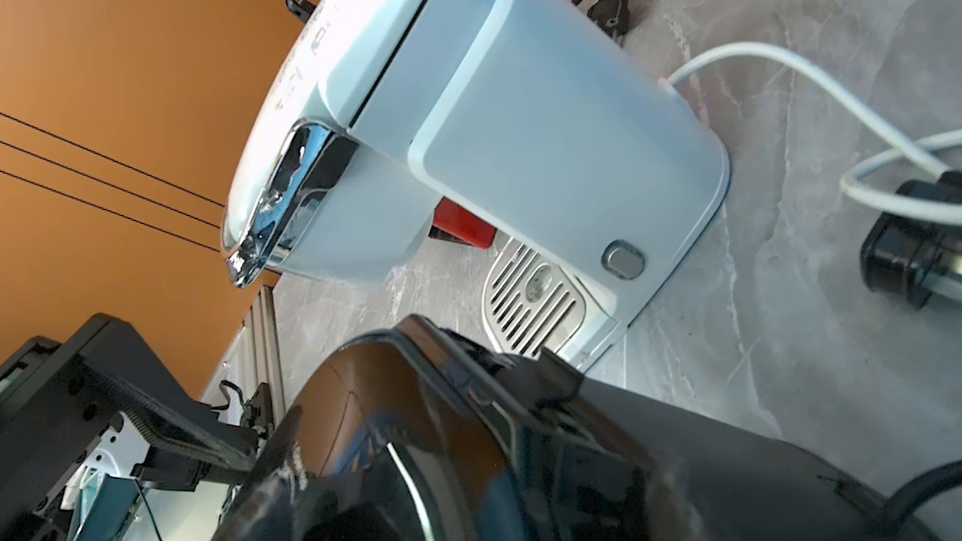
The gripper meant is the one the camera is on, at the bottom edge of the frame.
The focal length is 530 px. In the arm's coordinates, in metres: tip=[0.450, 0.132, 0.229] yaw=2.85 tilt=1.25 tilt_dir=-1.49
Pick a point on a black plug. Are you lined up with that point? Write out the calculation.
Black plug: pixel (920, 262)
Going straight down, the gripper lands at: (475, 505)
Error right in the image ≈ 0.065 m
Error up in the image ≈ 0.096 m
Image right, in the arm's axes = (cos(yaw), sin(yaw)) = (cos(2.85), sin(2.85)) = (-0.958, 0.287)
Image up, in the arm's axes = (-sin(yaw), cos(yaw)) = (-0.287, -0.958)
Move = error right × image right + error up × image up = 0.065 × (-0.958, 0.287) + 0.096 × (-0.287, -0.958) = (-0.090, -0.073) m
New position = tip + move = (0.450, 0.132) + (-0.090, -0.073) = (0.360, 0.059) m
Length of the move = √((-0.090)² + (-0.073)²) = 0.116 m
Lined up (within 0.02 m)? 0.116 ≥ 0.02, so no
